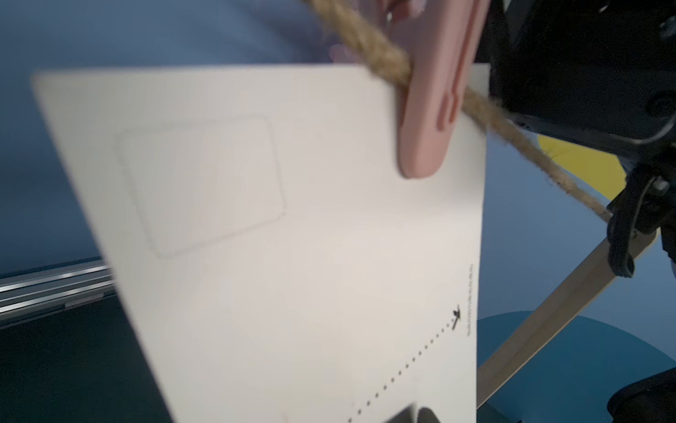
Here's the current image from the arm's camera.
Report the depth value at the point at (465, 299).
Approx. 10.4cm
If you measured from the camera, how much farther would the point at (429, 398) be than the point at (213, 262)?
Approx. 4.7cm
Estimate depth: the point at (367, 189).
Approx. 6.7cm
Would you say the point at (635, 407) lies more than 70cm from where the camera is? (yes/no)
No
